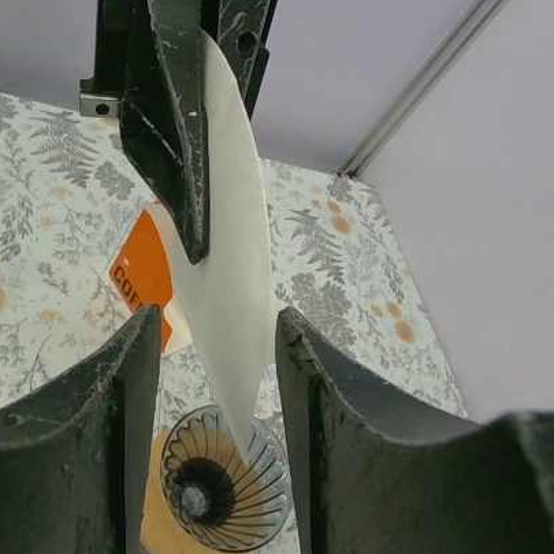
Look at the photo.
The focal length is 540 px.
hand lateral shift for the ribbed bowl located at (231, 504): Right: 0.009 m
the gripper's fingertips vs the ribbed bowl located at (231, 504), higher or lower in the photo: Higher
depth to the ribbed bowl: 0.448 m
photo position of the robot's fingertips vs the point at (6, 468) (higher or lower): Higher
